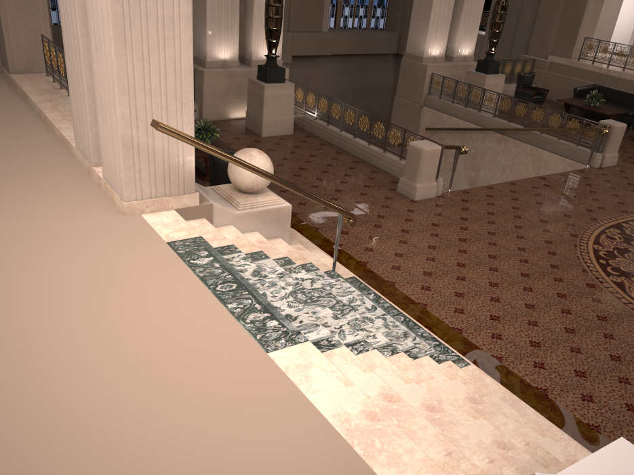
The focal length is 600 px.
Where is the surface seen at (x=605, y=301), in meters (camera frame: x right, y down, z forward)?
(3.36, 0.75, 6.98)

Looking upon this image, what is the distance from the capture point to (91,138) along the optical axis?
6.23 metres

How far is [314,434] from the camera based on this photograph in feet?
10.5

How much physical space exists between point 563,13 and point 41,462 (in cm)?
1825

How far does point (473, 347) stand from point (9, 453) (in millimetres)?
4283

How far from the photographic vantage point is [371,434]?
3.25 meters

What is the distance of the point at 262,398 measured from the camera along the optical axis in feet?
11.3

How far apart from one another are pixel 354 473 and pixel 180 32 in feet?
13.1

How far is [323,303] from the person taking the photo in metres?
5.24

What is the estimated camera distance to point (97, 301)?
423cm

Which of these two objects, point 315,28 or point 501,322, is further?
point 315,28

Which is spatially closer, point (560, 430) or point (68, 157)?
point (560, 430)

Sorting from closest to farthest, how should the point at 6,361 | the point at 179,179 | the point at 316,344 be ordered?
the point at 6,361
the point at 316,344
the point at 179,179

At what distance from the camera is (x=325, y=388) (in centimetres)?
358

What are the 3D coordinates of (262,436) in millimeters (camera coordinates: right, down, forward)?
(-299, 1083, 3158)

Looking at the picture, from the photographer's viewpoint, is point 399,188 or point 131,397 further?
point 399,188

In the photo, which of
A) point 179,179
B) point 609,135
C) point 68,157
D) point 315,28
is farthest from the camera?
point 315,28

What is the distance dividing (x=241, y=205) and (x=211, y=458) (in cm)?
373

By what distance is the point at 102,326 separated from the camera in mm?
3956

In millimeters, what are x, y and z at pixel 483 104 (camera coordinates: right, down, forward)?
(3985, -3159, 14824)

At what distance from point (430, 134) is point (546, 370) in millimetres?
10600

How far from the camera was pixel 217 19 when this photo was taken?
1210cm

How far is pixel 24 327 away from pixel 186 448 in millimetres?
1580
